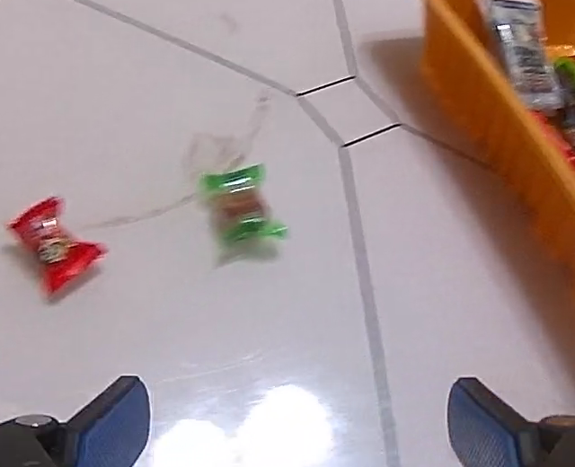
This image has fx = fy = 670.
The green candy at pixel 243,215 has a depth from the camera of 31.8cm.
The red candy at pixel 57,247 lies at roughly 28.6cm from the camera.
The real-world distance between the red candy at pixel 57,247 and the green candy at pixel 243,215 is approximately 8.8cm.
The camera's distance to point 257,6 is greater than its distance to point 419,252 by 9.3cm.
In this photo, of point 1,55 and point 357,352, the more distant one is point 1,55.
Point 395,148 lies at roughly 38.5cm from the camera.
